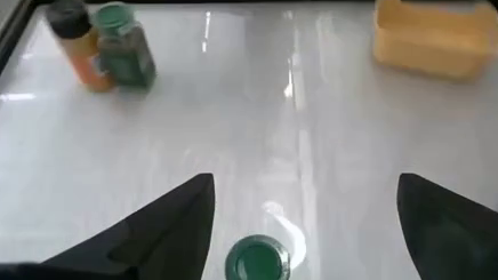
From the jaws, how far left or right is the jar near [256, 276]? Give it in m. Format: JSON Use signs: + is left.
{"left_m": 0.024}
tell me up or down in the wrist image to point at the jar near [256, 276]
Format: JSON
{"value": "down"}
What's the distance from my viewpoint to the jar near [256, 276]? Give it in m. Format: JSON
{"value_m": 0.242}
